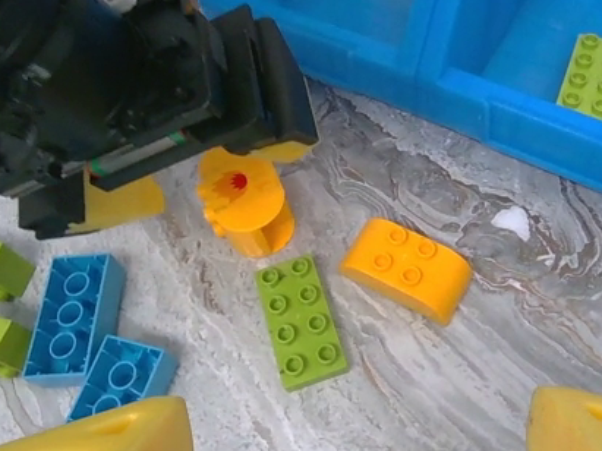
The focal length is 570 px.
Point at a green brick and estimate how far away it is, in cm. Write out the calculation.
Location: (302, 319)
Edges: (283, 261), (317, 382)
Size in the image = √((317 − 283)² + (382 − 261)²) = 126 px
True size ≈ 6.5 cm
Distance from the camera = focal length × true size / size in the image = 570 × 6.5 / 126 = 29.4 cm
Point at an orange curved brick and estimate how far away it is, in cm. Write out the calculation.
Location: (407, 270)
Edges: (356, 240), (462, 295)
Size in the image = √((462 − 356)² + (295 − 240)²) = 119 px
True size ≈ 6.0 cm
Distance from the camera = focal length × true size / size in the image = 570 × 6.0 / 119 = 28.7 cm
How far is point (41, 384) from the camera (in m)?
0.276
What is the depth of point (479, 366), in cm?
27.2
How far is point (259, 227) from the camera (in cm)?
28.6
